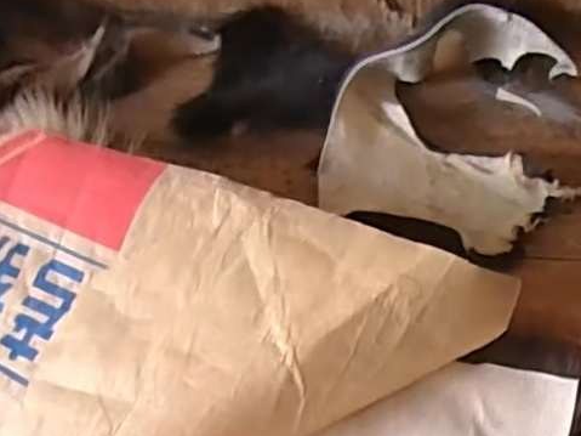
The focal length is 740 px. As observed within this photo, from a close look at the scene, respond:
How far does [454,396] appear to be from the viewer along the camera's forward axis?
350mm

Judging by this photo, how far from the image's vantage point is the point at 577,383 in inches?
13.10

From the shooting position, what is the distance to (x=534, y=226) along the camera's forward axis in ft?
1.271

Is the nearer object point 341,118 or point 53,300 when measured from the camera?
point 53,300

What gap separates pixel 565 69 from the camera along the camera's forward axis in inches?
16.68

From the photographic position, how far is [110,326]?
0.374 meters

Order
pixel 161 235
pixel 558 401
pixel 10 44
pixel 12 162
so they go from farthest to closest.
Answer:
pixel 10 44, pixel 12 162, pixel 161 235, pixel 558 401

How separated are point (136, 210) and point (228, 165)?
89 mm

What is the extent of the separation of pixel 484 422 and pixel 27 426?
0.210 meters

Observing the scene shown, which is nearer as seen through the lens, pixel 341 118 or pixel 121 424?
pixel 121 424

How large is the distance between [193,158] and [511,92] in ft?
0.656

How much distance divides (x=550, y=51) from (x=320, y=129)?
0.479 ft

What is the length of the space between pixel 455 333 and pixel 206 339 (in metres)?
0.113

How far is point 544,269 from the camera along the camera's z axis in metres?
0.380

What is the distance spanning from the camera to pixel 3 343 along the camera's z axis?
0.403 m

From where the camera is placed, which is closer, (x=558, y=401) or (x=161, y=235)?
(x=558, y=401)

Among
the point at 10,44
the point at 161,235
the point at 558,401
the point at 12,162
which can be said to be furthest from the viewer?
the point at 10,44

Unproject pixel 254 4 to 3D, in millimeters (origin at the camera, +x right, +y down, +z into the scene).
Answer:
(-21, -139, 507)

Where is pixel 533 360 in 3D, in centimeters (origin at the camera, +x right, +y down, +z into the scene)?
(12.0, 7.0, 34.9)

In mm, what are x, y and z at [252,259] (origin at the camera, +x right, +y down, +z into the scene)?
(-16, 20, 358)

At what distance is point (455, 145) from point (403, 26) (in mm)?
97

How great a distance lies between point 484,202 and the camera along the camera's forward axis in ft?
1.308

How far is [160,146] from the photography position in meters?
0.481
